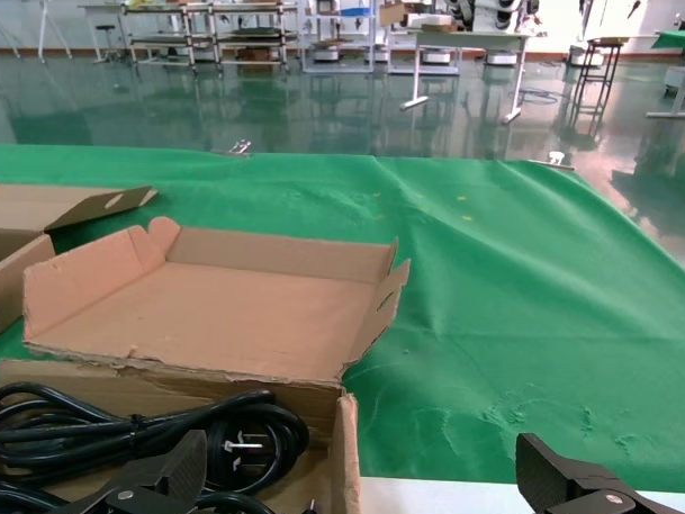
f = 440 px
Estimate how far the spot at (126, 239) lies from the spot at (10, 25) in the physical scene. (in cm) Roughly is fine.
approx 661 centimeters

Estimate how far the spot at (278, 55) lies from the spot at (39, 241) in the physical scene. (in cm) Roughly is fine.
approx 488 centimeters

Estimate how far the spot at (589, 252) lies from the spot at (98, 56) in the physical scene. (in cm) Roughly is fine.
approx 611 centimeters

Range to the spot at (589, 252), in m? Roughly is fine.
The depth is 0.46 meters.

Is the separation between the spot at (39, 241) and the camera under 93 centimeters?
yes

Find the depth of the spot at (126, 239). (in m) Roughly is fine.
0.41 meters from the camera.

